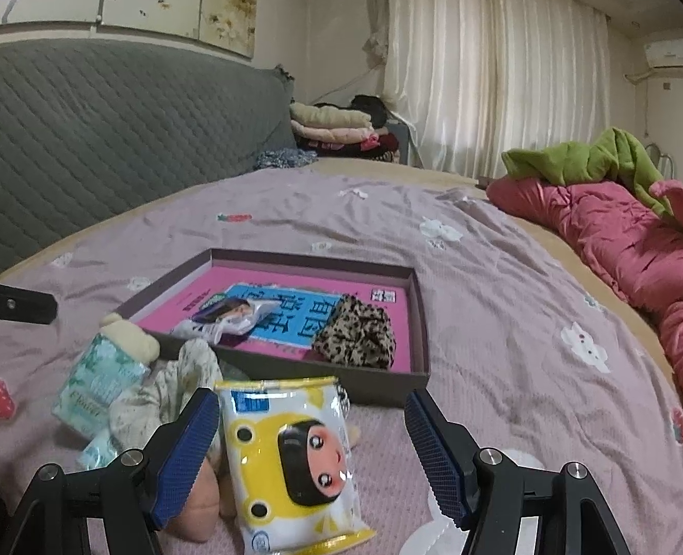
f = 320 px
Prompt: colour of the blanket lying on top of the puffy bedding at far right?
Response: Green

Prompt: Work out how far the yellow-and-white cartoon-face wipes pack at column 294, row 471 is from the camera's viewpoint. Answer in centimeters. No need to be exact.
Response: The camera is 15cm from the yellow-and-white cartoon-face wipes pack at column 294, row 471.

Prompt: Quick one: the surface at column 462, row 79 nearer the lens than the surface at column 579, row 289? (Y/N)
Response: N.

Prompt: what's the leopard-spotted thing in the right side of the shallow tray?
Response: It looks like a bunched-up fabric scrunchie with dark spots.

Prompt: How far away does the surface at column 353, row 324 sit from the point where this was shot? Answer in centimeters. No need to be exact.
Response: Close to 28cm.

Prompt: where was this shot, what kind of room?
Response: It's a bedroom, with the objects laid out on a bed.

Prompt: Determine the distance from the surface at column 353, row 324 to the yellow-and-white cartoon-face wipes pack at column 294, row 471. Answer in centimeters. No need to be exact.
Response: I'd say 15cm.

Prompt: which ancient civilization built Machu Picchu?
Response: The Inca

